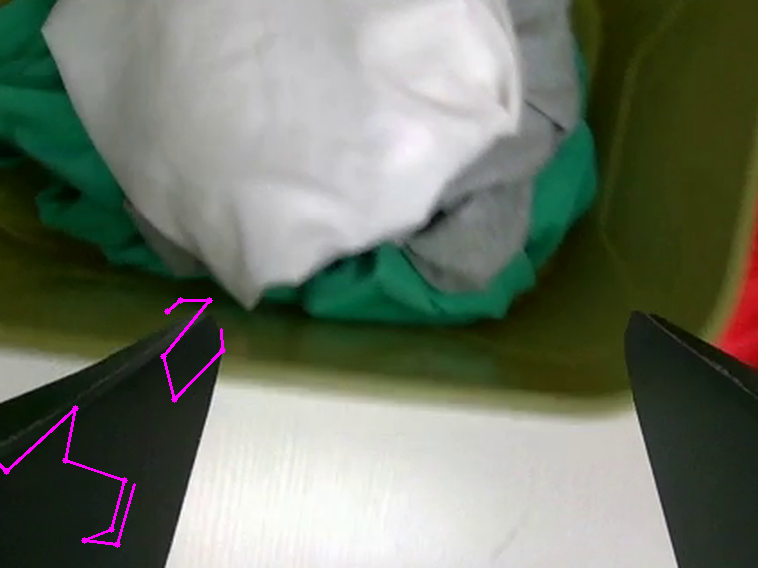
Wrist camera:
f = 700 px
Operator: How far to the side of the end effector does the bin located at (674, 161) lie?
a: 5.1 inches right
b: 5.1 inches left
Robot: a
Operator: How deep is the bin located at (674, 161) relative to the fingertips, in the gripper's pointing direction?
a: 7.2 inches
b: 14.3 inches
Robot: a
